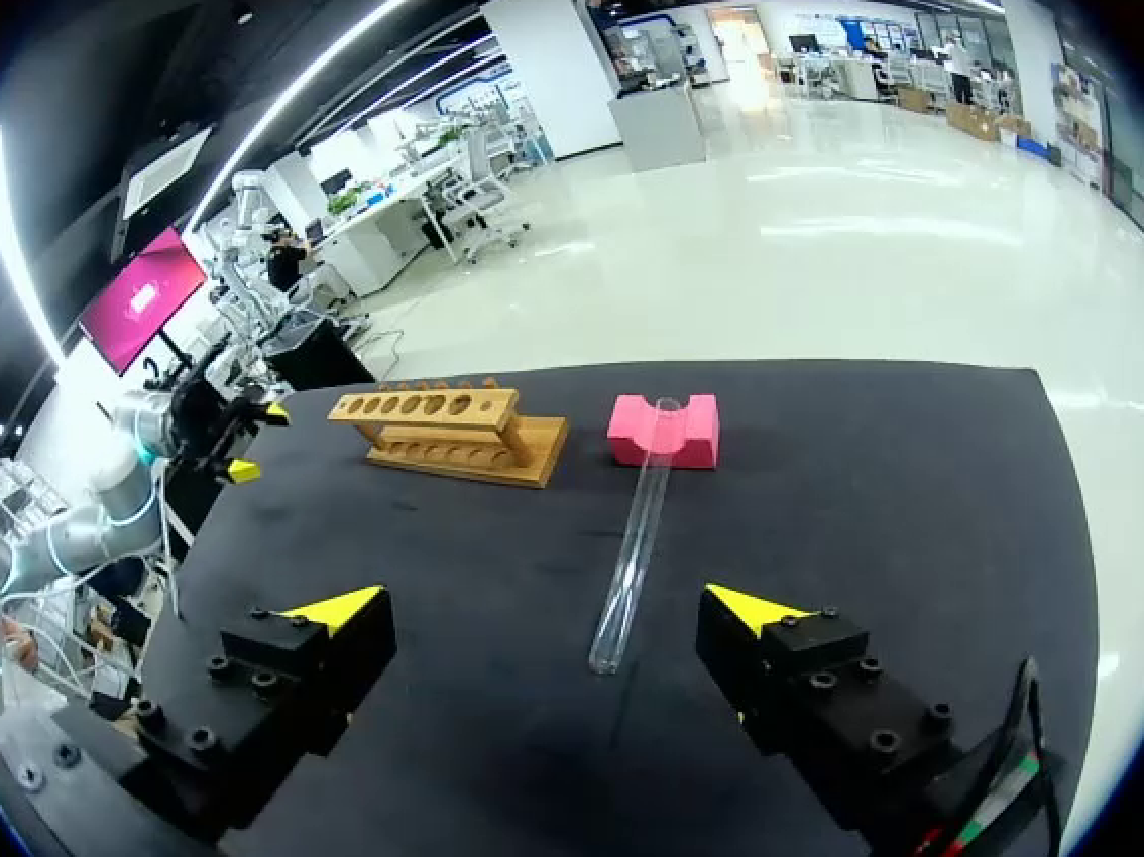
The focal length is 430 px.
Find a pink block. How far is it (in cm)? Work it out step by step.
Location: (689, 438)
Edge pixels: (608, 432), (719, 432)
Apparent size = 719 - 608 = 111 px
Physical size ~ 8.2 cm
Distance from the camera = focal length * physical size / apparent size = 430 * 8.2 / 111 = 31.8 cm
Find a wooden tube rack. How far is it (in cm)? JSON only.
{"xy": [424, 418], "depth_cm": 34.2}
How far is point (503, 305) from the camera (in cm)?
238.6
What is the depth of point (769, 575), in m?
0.24
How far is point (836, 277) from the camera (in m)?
1.57
